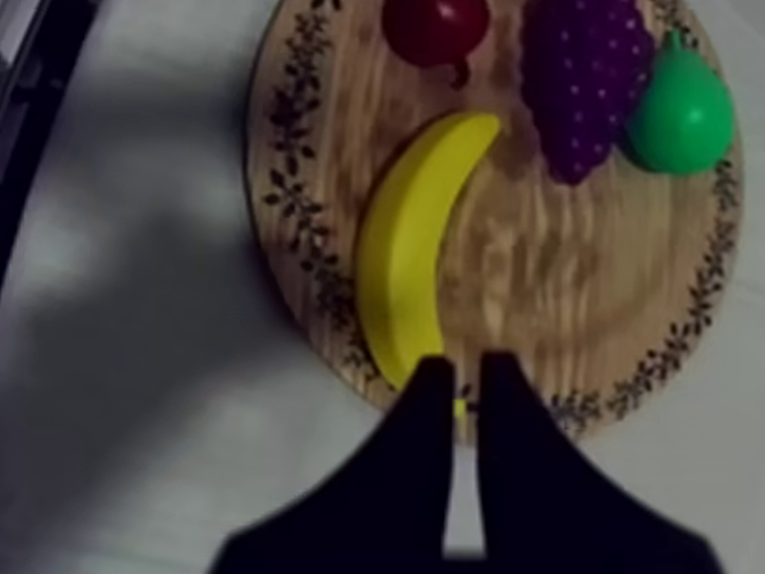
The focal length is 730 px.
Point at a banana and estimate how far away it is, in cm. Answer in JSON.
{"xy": [419, 188], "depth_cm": 31.3}
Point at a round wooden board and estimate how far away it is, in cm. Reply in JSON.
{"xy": [585, 267], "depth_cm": 39.7}
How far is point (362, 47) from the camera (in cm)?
33.3
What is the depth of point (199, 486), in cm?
29.9
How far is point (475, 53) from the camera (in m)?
0.368
